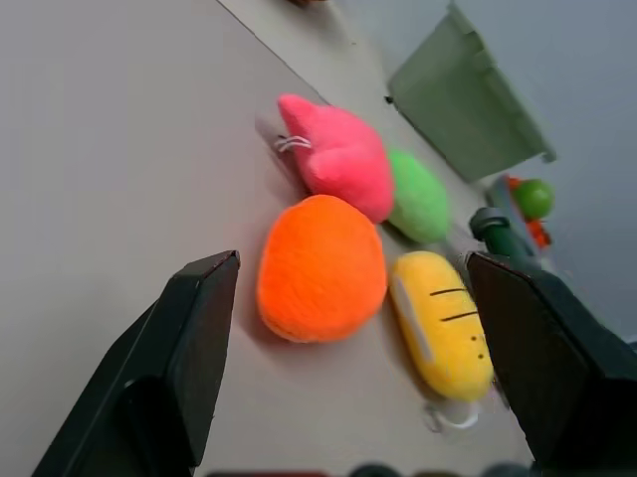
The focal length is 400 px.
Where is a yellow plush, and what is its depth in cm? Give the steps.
Location: (439, 318)
Opposite edges: (416, 253), (466, 401)
Span in the image = √((466 − 416)² + (401 − 253)²) = 156 px
Actual span ≈ 10.1 cm
Depth = focal length × actual span ÷ span in the image = 400 × 10.1 ÷ 156 = 25.9 cm
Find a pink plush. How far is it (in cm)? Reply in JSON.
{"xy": [339, 151], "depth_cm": 24.1}
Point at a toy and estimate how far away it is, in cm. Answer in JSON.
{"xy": [321, 285], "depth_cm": 17.6}
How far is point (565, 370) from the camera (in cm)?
6.4
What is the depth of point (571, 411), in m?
0.06
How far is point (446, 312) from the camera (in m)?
0.25
